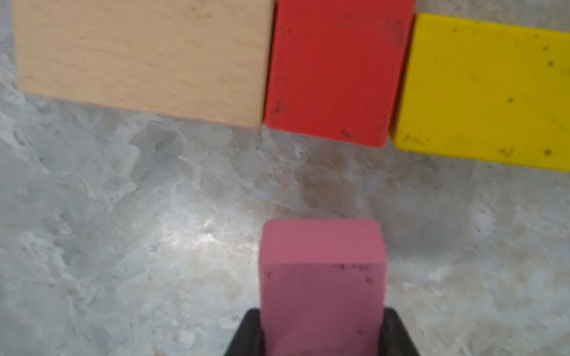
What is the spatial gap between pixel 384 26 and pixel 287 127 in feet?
0.10

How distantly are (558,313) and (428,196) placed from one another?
0.06 metres

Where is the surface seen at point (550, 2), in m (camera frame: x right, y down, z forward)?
(0.069, -0.042, 0.082)

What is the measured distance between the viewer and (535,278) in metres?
0.11

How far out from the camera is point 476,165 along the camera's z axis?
101 millimetres

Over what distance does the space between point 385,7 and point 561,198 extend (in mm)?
78

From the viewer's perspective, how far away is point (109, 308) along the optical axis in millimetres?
133

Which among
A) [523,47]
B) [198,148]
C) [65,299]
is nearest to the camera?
[523,47]

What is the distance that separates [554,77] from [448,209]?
4.5 cm

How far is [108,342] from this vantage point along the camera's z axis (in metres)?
0.14

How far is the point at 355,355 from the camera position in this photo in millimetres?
89

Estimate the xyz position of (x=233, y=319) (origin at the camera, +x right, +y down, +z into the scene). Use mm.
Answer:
(-16, 42, 130)

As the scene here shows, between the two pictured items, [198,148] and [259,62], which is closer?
[259,62]

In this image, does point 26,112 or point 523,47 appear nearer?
point 523,47

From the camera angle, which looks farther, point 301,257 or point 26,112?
point 26,112

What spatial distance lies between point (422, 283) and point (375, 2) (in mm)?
83

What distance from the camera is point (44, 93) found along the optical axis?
9.3 centimetres

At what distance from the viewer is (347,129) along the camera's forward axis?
8.7cm

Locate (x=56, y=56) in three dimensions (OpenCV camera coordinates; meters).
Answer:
(-0.053, -0.027, 0.089)

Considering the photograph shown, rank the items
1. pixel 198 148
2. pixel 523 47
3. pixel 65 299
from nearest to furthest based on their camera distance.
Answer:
pixel 523 47
pixel 198 148
pixel 65 299

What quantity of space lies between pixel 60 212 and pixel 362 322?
0.10m

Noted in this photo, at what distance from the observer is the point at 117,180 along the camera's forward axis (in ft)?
0.38

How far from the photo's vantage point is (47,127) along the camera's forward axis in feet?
0.37
